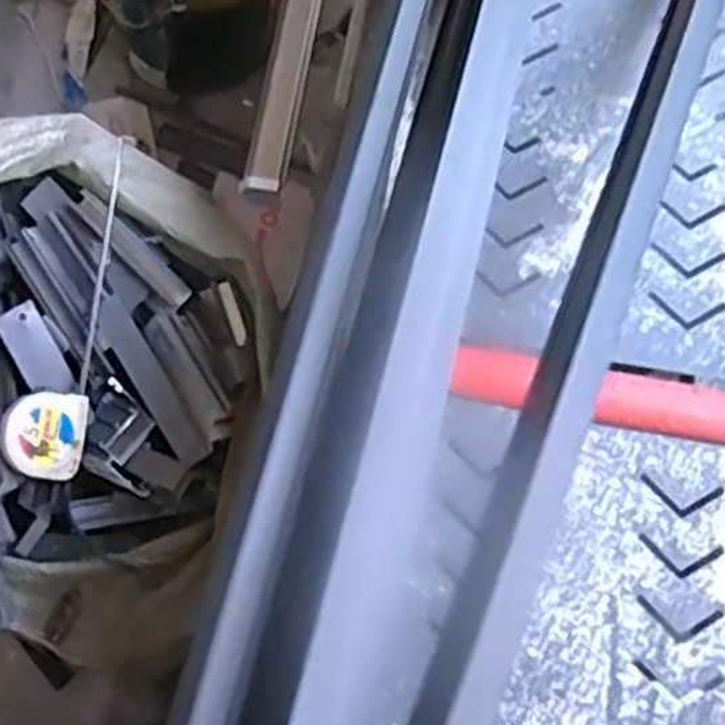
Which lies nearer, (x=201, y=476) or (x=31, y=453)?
(x=31, y=453)

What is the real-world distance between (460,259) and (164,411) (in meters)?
0.286

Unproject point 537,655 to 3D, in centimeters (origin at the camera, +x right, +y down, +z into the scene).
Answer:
(11.4, 19.9, 69.4)

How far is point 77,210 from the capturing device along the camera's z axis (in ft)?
2.632

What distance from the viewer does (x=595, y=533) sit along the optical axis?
0.729 m

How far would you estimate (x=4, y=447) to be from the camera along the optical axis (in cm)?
70.3

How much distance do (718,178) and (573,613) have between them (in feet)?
1.229

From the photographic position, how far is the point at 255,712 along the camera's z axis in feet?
1.655

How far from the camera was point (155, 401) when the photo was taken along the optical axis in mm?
779

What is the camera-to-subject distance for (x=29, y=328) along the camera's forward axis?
0.745 m

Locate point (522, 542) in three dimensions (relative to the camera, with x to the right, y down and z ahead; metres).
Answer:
(0.083, 0.098, 0.553)

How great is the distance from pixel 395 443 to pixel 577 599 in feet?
0.710

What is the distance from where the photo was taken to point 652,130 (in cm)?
72.2

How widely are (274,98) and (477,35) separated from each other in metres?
0.179

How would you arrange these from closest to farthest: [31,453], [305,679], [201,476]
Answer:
[305,679] → [31,453] → [201,476]

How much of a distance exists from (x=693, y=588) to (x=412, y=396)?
0.899 ft

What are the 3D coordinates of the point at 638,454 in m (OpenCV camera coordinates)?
(0.196, 0.066, 0.756)

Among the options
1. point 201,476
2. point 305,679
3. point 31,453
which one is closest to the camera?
point 305,679

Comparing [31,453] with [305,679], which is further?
[31,453]

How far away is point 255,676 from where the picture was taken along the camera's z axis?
1.695ft

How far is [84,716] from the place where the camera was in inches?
50.22

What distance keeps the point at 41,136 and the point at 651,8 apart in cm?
55.2
